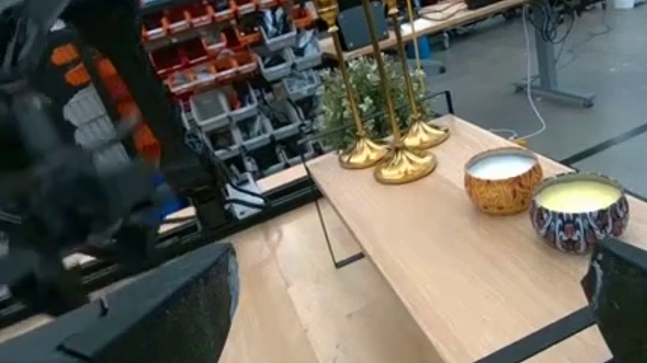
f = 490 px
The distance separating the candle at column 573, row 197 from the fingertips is 25.6cm.
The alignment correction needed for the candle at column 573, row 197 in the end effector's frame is 13.0cm to the right and 7.4cm down.
